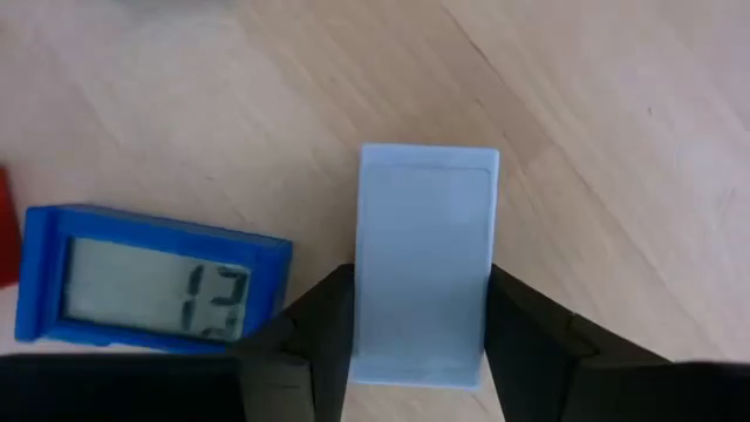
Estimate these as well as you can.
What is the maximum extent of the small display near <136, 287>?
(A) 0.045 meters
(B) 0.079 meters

A

